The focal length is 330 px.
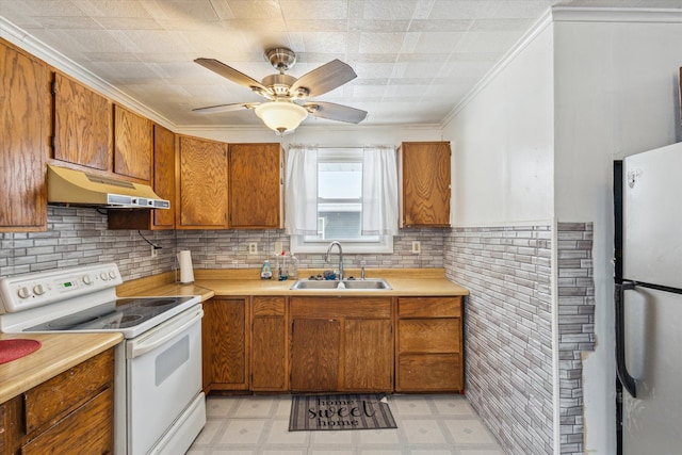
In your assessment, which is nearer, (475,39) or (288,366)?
(475,39)

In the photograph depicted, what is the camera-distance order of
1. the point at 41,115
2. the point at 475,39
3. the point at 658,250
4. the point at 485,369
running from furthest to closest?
1. the point at 485,369
2. the point at 475,39
3. the point at 41,115
4. the point at 658,250

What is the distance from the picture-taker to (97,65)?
1995 mm

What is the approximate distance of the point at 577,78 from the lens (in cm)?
153

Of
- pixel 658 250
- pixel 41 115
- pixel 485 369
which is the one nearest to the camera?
pixel 658 250

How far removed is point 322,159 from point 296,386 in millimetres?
2003

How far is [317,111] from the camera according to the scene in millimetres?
1972

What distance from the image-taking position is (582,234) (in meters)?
1.51

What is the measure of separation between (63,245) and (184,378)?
1.07 metres

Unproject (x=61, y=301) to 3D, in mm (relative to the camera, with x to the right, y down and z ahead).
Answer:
(-1475, 388, 1753)

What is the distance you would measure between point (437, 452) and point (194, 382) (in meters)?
1.56

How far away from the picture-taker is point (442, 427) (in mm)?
2188

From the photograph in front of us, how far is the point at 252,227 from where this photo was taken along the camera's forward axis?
2934mm

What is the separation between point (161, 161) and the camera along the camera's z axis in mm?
2455

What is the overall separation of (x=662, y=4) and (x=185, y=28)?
7.21 ft

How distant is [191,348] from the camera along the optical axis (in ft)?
6.97

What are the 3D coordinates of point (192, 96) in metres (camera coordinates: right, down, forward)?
(-1.11, -0.98, 2.47)

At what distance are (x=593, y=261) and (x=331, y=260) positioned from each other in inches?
82.0

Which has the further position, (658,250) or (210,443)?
(210,443)

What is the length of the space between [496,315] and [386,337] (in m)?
0.83

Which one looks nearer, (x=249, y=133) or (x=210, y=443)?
(x=210, y=443)

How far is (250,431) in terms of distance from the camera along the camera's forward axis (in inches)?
85.4

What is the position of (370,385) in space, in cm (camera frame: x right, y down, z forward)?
(22, 121, 254)
